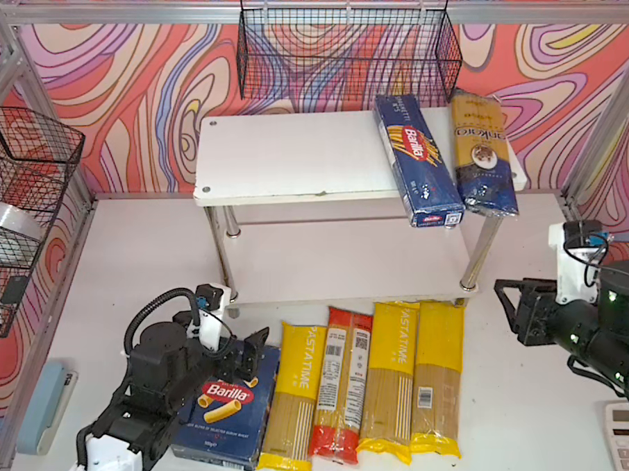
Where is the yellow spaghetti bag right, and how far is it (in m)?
(440, 346), 0.971 m
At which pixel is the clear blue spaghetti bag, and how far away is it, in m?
(484, 175), 0.737 m
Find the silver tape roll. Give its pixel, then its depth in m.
(1, 232), 0.707 m
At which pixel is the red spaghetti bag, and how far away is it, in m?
(336, 429), 0.839 m
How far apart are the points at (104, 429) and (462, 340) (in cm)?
66.1
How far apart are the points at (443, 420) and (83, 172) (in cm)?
96.1
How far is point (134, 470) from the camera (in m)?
0.559
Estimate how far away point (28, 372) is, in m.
0.991
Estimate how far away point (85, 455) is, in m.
0.540
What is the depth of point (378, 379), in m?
0.912
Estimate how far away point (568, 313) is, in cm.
55.4
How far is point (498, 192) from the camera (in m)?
0.718
